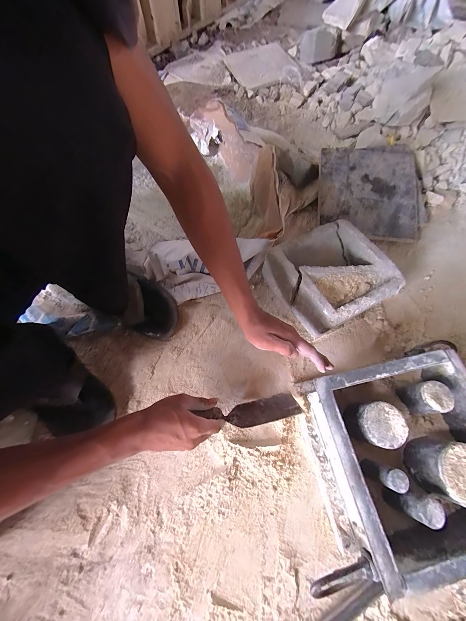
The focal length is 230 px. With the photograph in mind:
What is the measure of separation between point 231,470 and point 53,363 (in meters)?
0.342

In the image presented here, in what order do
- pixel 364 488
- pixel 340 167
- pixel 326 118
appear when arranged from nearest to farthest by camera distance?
pixel 364 488, pixel 340 167, pixel 326 118

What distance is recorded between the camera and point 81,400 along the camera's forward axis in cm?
41.2

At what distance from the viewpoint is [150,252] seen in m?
0.508

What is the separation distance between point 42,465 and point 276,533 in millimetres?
355

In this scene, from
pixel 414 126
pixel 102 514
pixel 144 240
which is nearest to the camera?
pixel 102 514

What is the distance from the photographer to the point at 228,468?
398 mm

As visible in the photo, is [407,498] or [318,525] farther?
[318,525]

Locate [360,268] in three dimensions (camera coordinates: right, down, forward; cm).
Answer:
(26.0, -8.6, 47.0)

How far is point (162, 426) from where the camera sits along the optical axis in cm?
33.0

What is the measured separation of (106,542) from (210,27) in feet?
5.954

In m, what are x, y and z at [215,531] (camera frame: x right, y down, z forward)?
(-0.029, 0.357, 0.372)

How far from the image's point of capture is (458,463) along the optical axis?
30.2 cm

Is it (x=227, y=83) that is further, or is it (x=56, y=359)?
(x=227, y=83)

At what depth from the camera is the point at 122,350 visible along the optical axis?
1.610 ft

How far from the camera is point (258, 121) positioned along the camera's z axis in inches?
31.82

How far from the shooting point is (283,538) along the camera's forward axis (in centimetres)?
36.6

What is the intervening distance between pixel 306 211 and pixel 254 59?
0.771 meters

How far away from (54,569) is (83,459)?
0.786 feet

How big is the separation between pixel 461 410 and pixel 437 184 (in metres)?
0.668

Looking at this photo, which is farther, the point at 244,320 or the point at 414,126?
the point at 414,126

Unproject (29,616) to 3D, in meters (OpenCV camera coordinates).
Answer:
(-0.292, 0.441, 0.332)

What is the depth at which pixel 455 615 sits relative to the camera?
330mm
